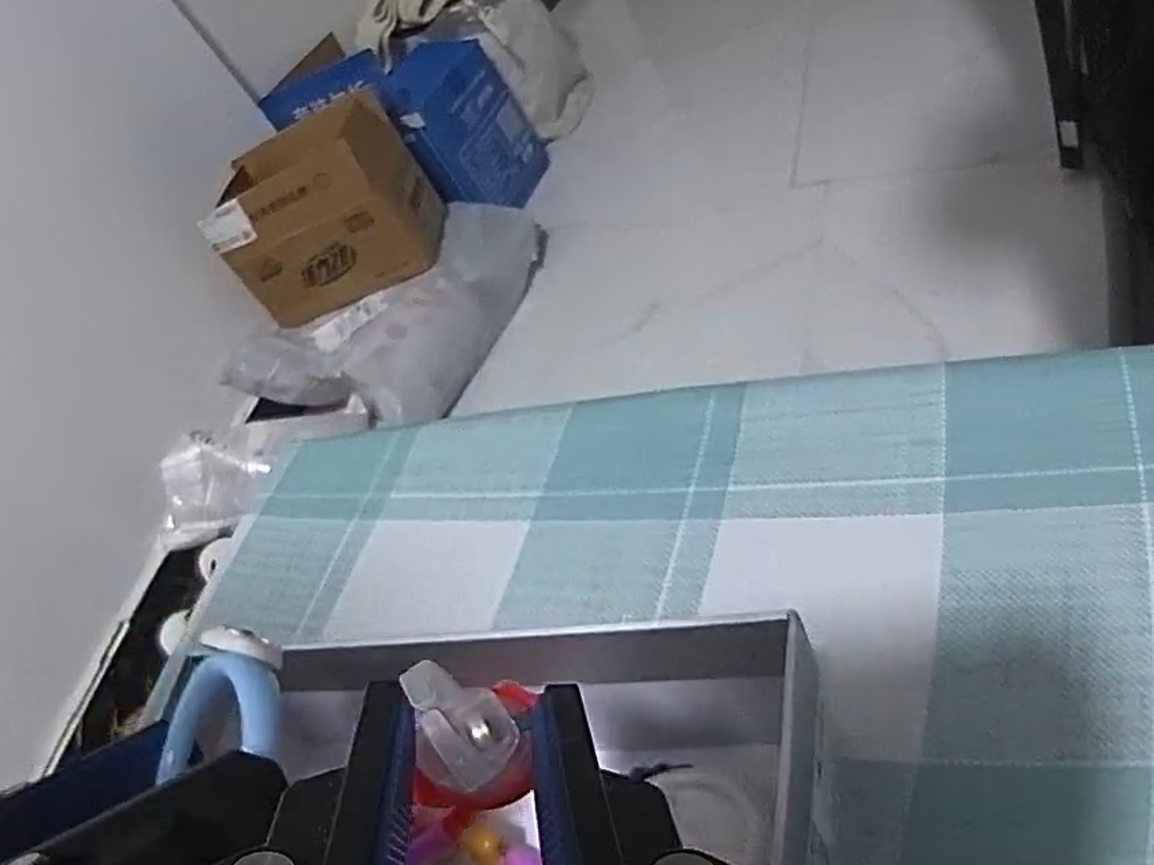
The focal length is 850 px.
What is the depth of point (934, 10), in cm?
114.4
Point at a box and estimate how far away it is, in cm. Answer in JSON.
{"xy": [327, 211], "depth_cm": 103.7}
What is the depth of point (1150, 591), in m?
0.162
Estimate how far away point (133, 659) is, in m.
1.032
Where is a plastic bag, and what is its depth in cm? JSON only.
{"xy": [403, 353], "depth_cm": 103.2}
